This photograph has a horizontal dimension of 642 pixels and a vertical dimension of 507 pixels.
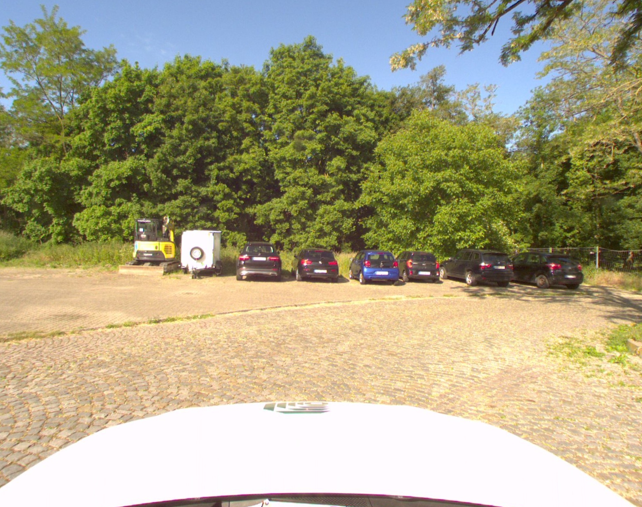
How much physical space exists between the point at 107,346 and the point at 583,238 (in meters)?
44.4

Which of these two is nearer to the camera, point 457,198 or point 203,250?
point 203,250

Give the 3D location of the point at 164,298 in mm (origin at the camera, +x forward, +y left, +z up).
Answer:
(10488, 4296, -1215)

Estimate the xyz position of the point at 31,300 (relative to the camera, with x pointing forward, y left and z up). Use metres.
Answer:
(9.50, 7.36, -1.18)

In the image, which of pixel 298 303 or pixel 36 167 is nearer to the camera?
pixel 298 303

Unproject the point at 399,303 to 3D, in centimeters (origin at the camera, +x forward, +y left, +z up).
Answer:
(1140, -214, -139)

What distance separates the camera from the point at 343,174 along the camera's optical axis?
96.9ft

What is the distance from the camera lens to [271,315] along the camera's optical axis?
8651mm

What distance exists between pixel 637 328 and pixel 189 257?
48.7 ft

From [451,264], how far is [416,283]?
153 inches

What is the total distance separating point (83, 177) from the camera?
27.4 m

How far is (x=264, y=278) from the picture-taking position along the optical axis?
17.1 m

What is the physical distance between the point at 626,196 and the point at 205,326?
43350 millimetres

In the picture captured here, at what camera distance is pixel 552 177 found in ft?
133

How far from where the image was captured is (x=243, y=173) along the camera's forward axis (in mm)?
28735

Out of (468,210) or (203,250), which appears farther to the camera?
(468,210)

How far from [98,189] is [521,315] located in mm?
26592

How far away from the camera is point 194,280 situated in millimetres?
15201

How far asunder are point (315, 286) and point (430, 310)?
572cm

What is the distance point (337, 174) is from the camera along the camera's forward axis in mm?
30485

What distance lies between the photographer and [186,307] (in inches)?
369

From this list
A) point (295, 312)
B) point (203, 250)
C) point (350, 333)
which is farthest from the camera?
point (203, 250)

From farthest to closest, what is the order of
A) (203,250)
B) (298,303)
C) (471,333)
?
1. (203,250)
2. (298,303)
3. (471,333)
